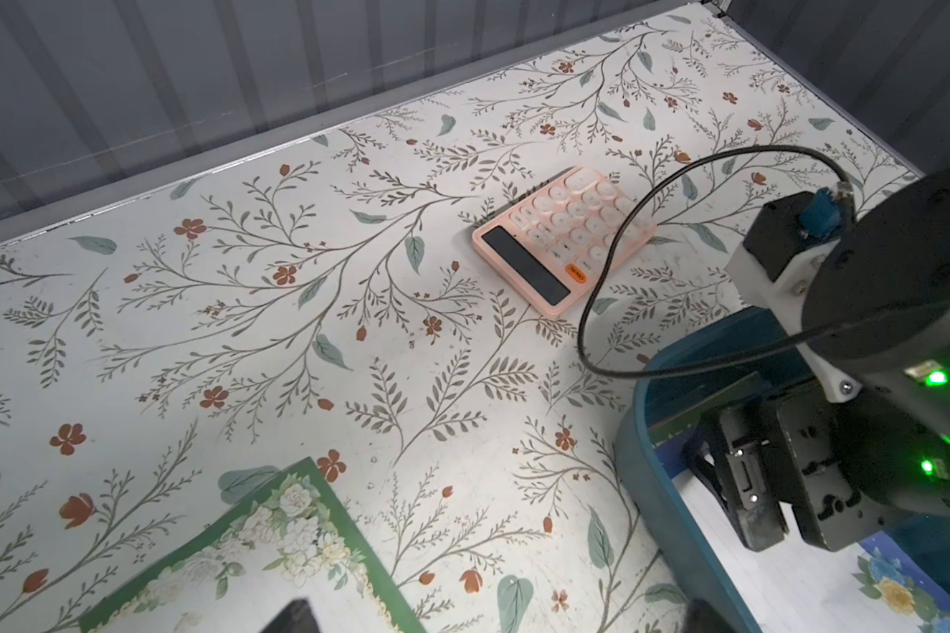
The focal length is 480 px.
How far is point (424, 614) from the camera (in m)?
0.25
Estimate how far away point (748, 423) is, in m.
0.23
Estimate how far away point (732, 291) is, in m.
0.38
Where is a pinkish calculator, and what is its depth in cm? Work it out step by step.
Location: (546, 241)
Endpoints: (526, 196), (602, 271)
Apparent size = sqrt((602 - 526)**2 + (271 - 196)**2) = 107 px
True size ~ 8.4 cm
Distance from the camera = focal length * true size / apparent size = 480 * 8.4 / 107 = 37.7 cm
